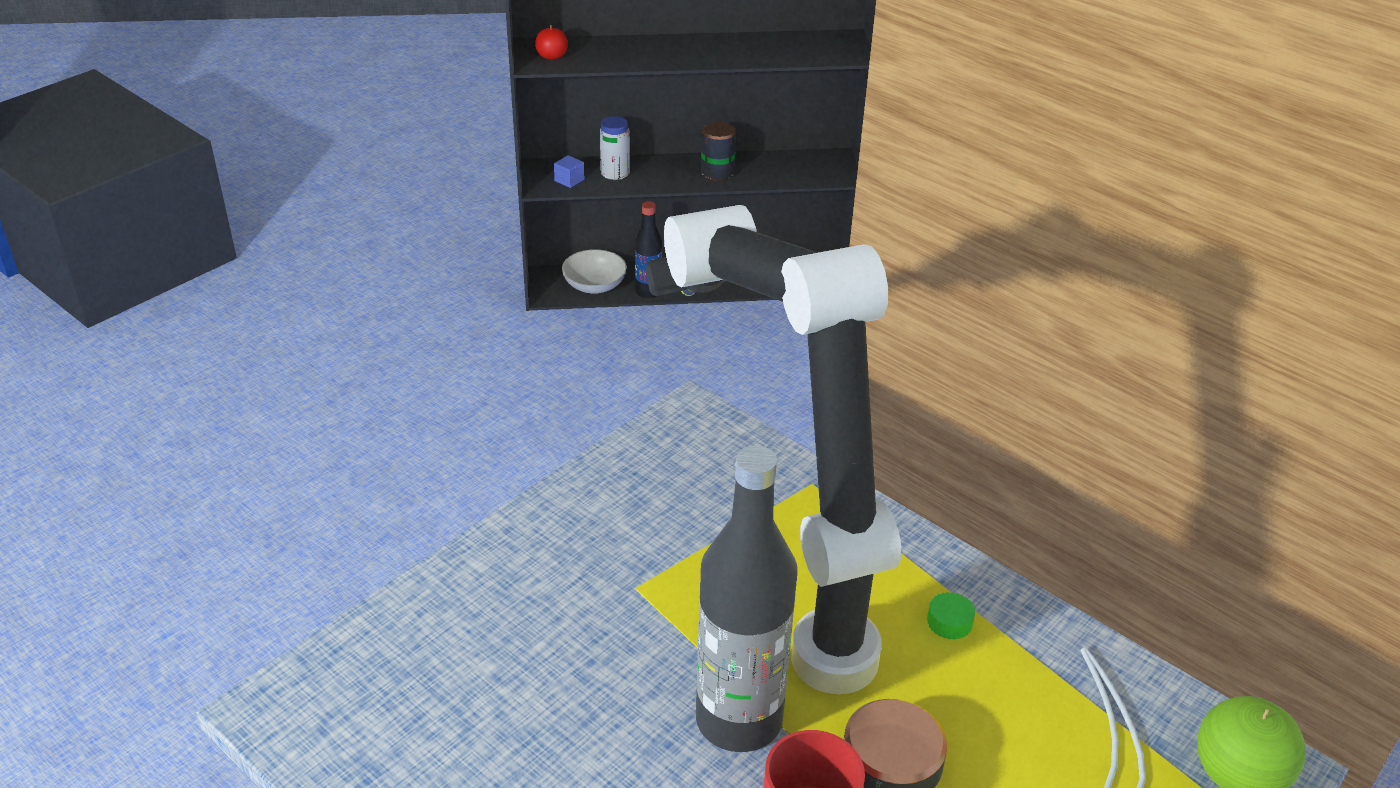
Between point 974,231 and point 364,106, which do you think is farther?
point 364,106

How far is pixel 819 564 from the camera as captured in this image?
3.791 feet

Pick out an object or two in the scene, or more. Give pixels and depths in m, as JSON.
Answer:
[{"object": "bottle", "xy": [746, 615], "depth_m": 1.080}]

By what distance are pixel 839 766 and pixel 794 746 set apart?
41mm

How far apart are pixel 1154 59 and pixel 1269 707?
24.04 inches

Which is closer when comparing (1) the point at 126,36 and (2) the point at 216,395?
(2) the point at 216,395

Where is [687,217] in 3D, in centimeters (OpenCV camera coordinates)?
(-1.0, -14.7, 117.3)

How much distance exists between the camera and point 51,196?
2919 mm

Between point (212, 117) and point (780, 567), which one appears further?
point (212, 117)

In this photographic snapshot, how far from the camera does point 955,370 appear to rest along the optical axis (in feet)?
5.642

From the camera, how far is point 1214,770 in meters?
1.147

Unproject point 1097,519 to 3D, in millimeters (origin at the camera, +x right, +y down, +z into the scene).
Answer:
(474, 150, 1675)

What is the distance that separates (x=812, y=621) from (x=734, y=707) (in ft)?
0.455

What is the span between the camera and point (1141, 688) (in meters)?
1.255

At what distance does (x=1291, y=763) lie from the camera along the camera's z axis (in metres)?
1.125

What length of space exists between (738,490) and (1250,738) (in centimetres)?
47.0

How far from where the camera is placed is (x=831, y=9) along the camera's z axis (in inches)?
117.39

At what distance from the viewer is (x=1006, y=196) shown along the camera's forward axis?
5.062 ft
